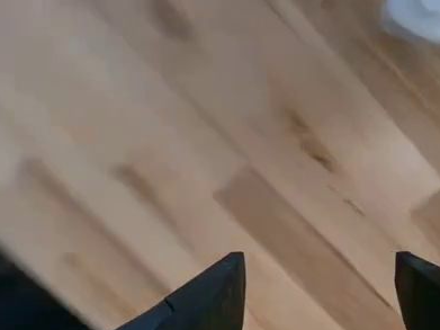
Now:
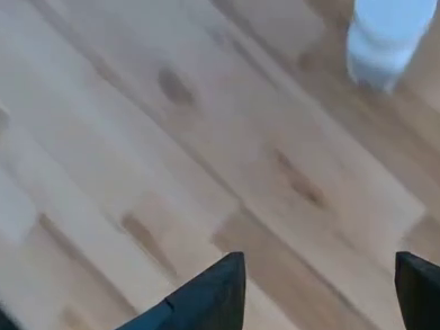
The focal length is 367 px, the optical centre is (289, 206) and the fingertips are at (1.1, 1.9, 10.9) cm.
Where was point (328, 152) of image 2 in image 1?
[344, 112]
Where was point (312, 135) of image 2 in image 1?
[328, 92]
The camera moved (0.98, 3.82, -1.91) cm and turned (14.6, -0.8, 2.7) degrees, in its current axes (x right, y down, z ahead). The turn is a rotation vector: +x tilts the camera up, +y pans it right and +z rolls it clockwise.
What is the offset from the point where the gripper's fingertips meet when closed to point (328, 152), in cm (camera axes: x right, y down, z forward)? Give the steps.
In image 1: (344, 112)
Lens distortion: small
Corrected for the turn = (344, 112) rotated by (-14.6, 0.8, -2.7) degrees = (345, 205)
Parallax in y = 205 - 152 = 53 px
Pixels from centre = 205 - 206 = -1 px
Depth = (focal length * move down - pixels from centre * move ahead) / parallax = (367 * 3.82 - (-1) * (-1.91)) / 53 = (1401.94 - 1.91) / 53 = 1400.03 / 53 = 26.4 cm
Right of the camera = (x - centre x) * depth / focal length = (328 - 289) * 26.4 / 367 = 2.8 cm
Down from the camera = (y - centre y) * depth / focal length = (152 - 206) * 26.4 / 367 = -3.9 cm
From the fingertips = (right, down, depth) - fingertips = (2.8, -3.9, 26.4) - (1.1, 1.9, 10.9) = (1.7, -5.8, 15.5) cm
Between the fingers? no
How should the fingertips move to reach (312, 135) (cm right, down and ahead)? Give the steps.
In image 1: (328, 92)
Lens distortion: small
Corrected for the turn = (328, 92) rotated by (-14.6, 0.8, -2.7) degrees = (328, 187)
Parallax in y = 187 - 135 = 52 px
Pixels from centre = 187 - 206 = -19 px
Depth = (focal length * move down - pixels from centre * move ahead) / parallax = (367 * 3.82 - (-19) * (-1.91)) / 52 = (1401.94 - 36.29) / 52 = 1365.65 / 52 = 26.3 cm
Right of the camera = (x - centre x) * depth / focal length = (312 - 289) * 26.3 / 367 = 1.6 cm
Down from the camera = (y - centre y) * depth / focal length = (135 - 206) * 26.3 / 367 = -5.1 cm
From the fingertips = (right, down, depth) - fingertips = (1.6, -5.1, 26.3) - (1.1, 1.9, 10.9) = (0.5, -7.0, 15.4) cm
Between the fingers? no
